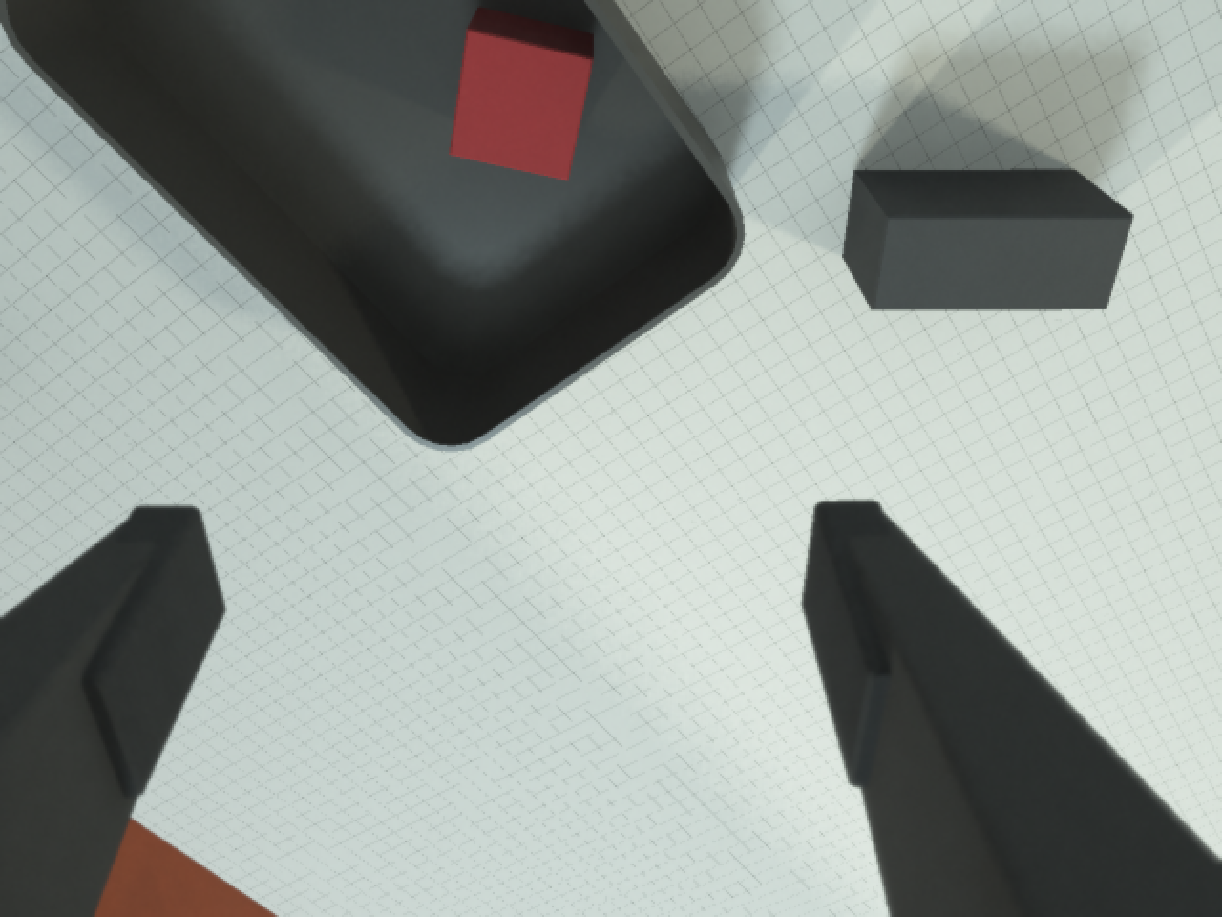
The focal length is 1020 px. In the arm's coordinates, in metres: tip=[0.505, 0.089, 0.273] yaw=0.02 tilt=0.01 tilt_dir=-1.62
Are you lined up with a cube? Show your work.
Cube: at (522, 92)
Spot straight below the gripper: (558, 111)
Error right in the picture ≈ -0.010 m
Error up in the picture ≈ 0.006 m
Picture right, in the arm's axes = (cos(yaw), sin(yaw)) = (cos(0.02), sin(0.02)) = (1.000, 0.020)
Picture up, in the arm's axes = (-sin(yaw), cos(yaw)) = (-0.020, 1.000)
Move = error right * picture right + error up * picture up = -0.010 * (1.000, 0.020) + 0.006 * (-0.020, 1.000) = (-0.010, 0.006) m
Target = tip + move = (0.505, 0.089) + (-0.010, 0.006) = (0.495, 0.095) m
Length of the move = sqrt((-0.010)^2 + 0.006^2) = 0.012 m
Lined up (within 0.02 m)? 0.012 < 0.02, so yes
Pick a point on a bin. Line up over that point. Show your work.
Bin: at (380, 197)
Spot straight below the gripper: (558, 111)
Error right in the picture ≈ -0.062 m
Error up in the picture ≈ -0.038 m
Picture right, in the arm's axes = (cos(yaw), sin(yaw)) = (cos(0.02), sin(0.02)) = (1.000, 0.020)
Picture up, in the arm's axes = (-sin(yaw), cos(yaw)) = (-0.020, 1.000)
Move = error right * picture right + error up * picture up = -0.062 * (1.000, 0.020) + (-0.038) * (-0.020, 1.000) = (-0.061, -0.039) m
Target = tip + move = (0.505, 0.089) + (-0.061, -0.039) = (0.444, 0.050) m
Length of the move = sqrt((-0.061)^2 + (-0.039)^2) = 0.072 m
Lined up before the move (within 0.02 m)? 0.072 >= 0.02, so no
